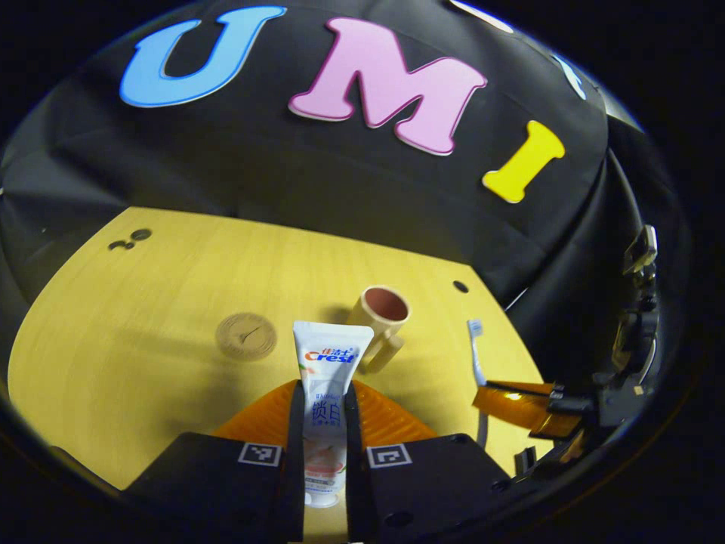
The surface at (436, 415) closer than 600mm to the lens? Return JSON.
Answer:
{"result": true}
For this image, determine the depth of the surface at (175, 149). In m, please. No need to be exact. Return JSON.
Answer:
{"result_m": 0.33}
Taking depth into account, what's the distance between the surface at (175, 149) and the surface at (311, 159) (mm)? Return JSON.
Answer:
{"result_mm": 298}
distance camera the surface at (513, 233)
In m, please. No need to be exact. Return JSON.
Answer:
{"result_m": 0.66}
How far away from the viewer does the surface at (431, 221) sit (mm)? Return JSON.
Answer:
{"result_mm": 608}
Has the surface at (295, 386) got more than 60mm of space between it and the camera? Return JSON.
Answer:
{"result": true}
